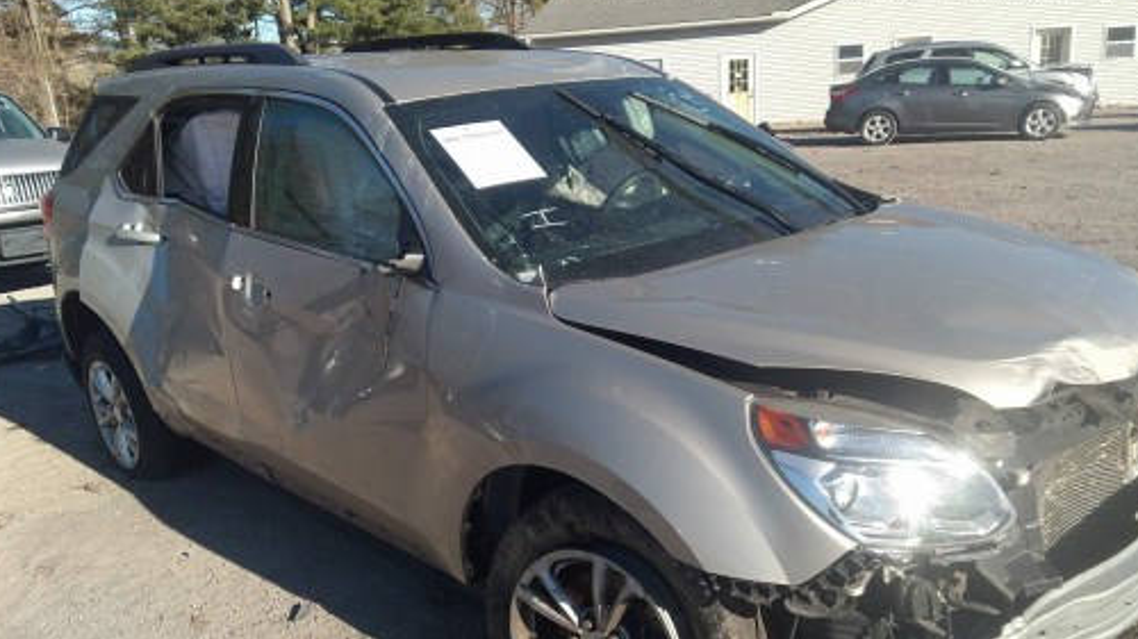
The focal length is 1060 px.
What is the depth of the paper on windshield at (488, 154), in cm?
330.5
